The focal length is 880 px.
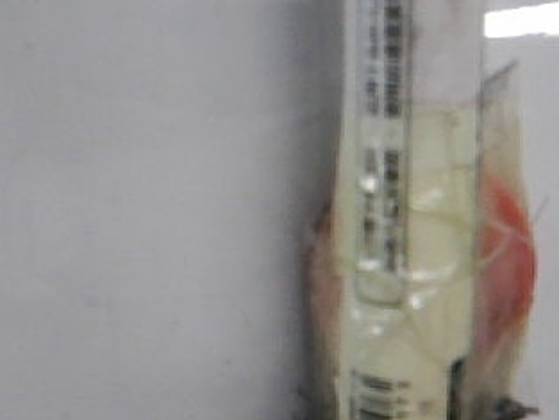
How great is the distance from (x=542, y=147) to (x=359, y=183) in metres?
0.04

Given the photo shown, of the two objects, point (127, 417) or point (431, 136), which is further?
point (127, 417)

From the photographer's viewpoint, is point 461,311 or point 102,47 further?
point 102,47

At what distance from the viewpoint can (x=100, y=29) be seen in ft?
0.37

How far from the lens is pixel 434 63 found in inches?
3.24

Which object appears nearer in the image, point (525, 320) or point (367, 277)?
point (367, 277)

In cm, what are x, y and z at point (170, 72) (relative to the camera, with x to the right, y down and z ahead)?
(-1.3, -1.7, 11.3)

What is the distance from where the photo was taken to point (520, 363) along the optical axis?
123mm

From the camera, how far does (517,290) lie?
10.3cm

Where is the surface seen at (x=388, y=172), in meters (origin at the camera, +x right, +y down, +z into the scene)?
(0.010, -0.004, 0.084)

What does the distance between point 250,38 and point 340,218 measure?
0.03m

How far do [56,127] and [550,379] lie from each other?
0.249 feet

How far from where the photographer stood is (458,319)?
0.287 feet

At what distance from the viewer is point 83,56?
112mm

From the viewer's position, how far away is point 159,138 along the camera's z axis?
114 millimetres

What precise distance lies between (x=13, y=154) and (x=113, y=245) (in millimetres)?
16

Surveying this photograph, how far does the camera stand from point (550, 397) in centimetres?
12.4

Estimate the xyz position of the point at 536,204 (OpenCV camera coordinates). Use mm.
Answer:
(35, -1, 119)

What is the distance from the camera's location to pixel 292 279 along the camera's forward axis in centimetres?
11.8

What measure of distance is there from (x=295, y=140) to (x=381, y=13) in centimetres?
3.4

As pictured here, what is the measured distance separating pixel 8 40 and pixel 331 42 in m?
0.04
